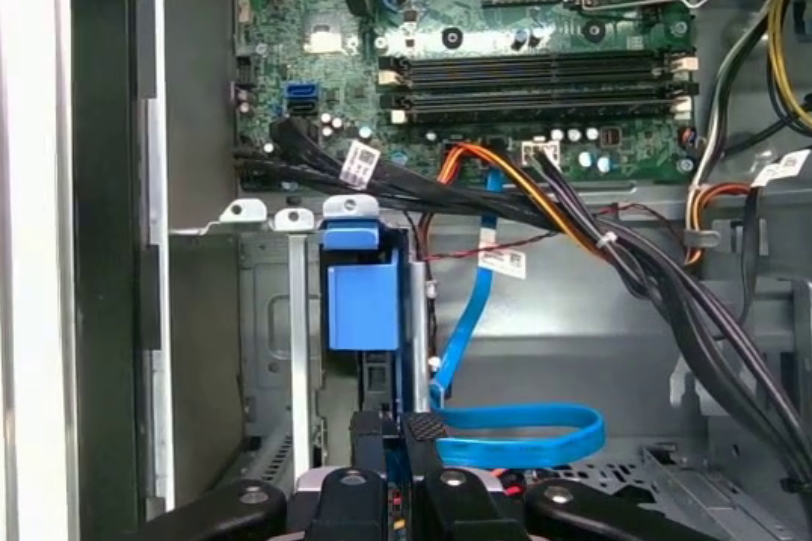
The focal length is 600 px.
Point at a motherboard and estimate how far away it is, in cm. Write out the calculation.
Location: (415, 20)
Edges: (237, 11), (688, 11)
Size in the image = 688 - 237 = 451 px
Actual size ≈ 24.2 cm
Distance from the camera = focal length × actual size / size in the image = 600 × 24.2 / 451 = 32.2 cm
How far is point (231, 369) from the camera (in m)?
0.319
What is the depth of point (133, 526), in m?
0.175
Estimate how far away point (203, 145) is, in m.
0.259
